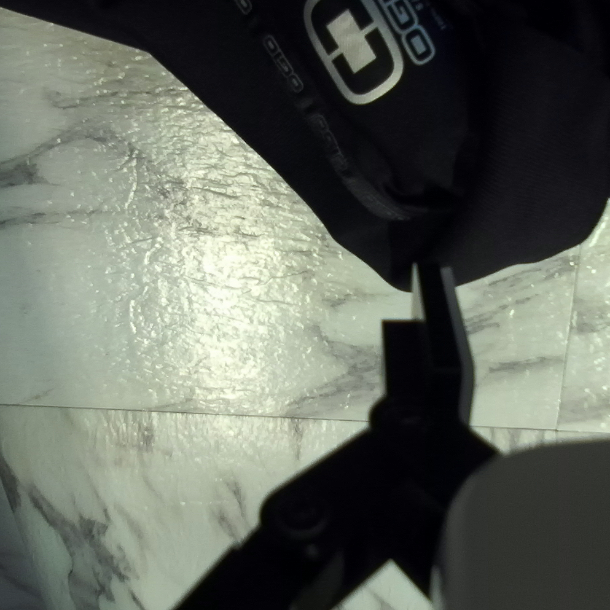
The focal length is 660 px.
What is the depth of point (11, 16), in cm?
26.6
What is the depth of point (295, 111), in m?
0.245
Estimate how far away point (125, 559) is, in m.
0.405
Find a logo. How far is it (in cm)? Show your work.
Pixel: (349, 30)
Edge pixels: (319, 57), (385, 20)
Apparent size = sqrt((385 - 319)^2 + (57 - 20)^2) = 76 px
Actual size: about 2.5 cm
Distance from the camera = focal length * actual size / apparent size = 660 * 2.5 / 76 = 21.7 cm
